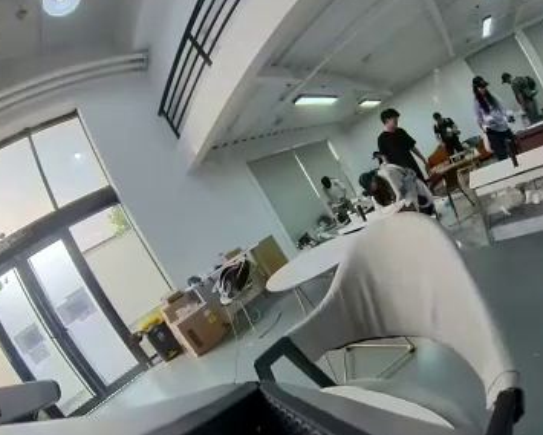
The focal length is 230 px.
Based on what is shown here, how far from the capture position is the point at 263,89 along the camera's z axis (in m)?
3.27

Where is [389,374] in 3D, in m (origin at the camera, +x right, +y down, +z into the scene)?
(0.580, 0.724, 0.872)

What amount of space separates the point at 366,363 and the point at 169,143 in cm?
419.9

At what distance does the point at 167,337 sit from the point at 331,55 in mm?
4250

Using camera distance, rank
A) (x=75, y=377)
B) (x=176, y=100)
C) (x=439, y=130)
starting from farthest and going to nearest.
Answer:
(x=439, y=130), (x=176, y=100), (x=75, y=377)

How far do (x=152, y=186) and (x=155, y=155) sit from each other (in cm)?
57.7

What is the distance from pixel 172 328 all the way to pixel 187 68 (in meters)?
3.60

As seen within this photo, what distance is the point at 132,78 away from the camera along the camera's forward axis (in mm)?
3887

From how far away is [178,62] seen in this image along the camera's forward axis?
10.190 ft

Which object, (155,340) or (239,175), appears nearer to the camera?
(155,340)

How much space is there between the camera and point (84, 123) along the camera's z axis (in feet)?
10.54

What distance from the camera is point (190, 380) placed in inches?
70.70

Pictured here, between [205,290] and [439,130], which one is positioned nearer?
[205,290]

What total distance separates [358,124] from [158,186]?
523.2 cm

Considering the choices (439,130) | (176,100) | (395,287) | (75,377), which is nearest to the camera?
(395,287)

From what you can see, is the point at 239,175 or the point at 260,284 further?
the point at 239,175

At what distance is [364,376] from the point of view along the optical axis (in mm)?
934

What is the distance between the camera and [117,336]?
8.692 ft

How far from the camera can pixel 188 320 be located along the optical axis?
2.37m

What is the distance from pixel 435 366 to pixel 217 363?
1.85 m

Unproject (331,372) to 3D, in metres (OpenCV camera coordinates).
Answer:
(0.356, 0.879, 1.113)

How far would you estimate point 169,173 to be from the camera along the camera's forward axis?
3688mm

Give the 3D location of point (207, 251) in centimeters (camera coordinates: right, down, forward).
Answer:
(-102.7, 52.9, 358.0)
